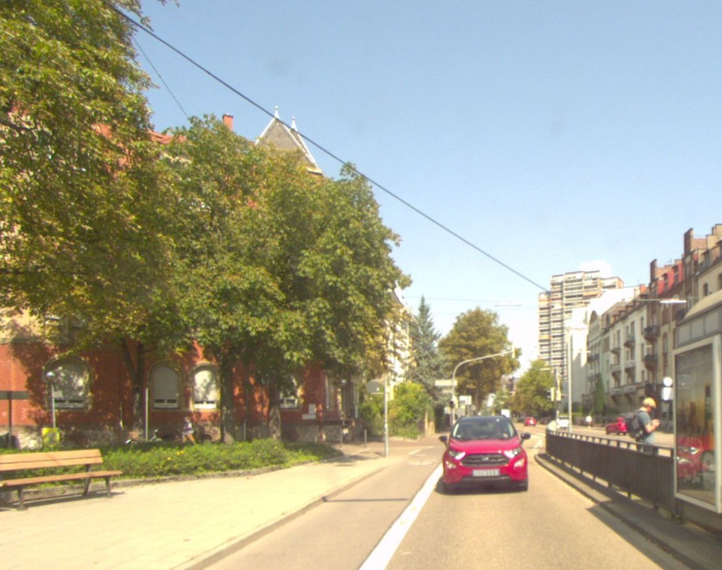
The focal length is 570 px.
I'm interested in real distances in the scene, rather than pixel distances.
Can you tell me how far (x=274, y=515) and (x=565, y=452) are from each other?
888 cm

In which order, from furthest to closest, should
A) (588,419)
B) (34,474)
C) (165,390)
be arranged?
(588,419), (165,390), (34,474)

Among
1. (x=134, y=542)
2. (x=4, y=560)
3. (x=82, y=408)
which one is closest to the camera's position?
(x=4, y=560)

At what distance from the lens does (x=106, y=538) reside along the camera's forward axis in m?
7.99

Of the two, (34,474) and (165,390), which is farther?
(165,390)

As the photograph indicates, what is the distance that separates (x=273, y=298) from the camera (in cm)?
2107

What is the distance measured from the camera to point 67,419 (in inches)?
1190

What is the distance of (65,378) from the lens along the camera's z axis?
30895mm

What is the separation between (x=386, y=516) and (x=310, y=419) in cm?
2679

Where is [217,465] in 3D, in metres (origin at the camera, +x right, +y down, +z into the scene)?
(-3.40, 4.38, 14.13)

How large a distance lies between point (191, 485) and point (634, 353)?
240 feet

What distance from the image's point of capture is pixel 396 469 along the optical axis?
18.9 meters

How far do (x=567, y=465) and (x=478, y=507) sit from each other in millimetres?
5906

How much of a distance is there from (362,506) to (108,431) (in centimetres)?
2404

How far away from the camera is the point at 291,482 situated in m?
13.9

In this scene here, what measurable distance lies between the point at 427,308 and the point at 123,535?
48.0 m

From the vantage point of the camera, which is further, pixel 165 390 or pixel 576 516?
pixel 165 390

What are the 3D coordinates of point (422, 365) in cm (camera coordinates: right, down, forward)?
(569, 721, 5175)

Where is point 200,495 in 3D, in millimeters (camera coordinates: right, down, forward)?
(-3222, 4291, 11859)

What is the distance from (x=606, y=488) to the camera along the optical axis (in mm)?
9816

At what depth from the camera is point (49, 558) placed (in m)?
6.90

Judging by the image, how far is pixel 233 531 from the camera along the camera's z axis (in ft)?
27.0

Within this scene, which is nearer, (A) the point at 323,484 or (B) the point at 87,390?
(A) the point at 323,484
